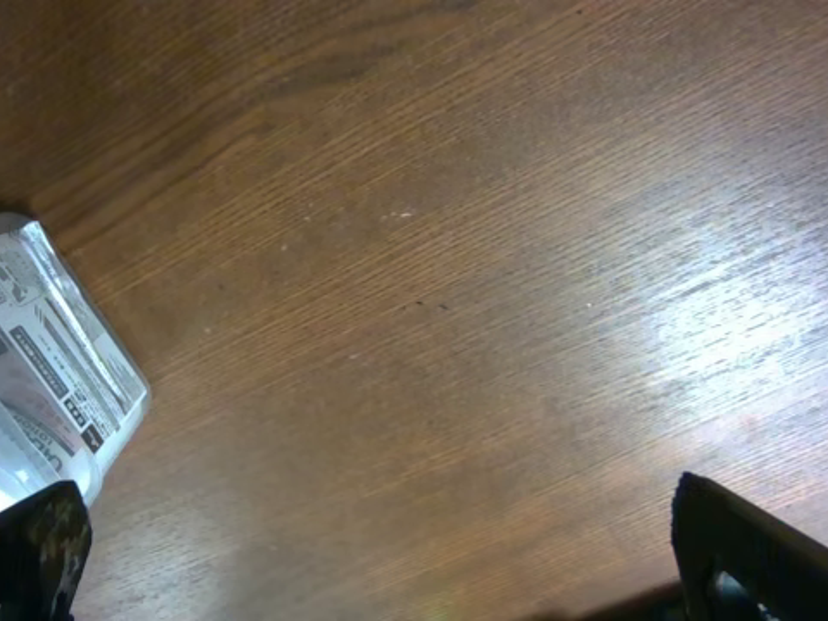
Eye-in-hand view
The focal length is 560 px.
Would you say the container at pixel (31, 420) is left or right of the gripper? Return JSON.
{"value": "left"}
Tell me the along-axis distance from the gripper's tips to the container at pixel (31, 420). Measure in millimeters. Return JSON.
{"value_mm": 84}
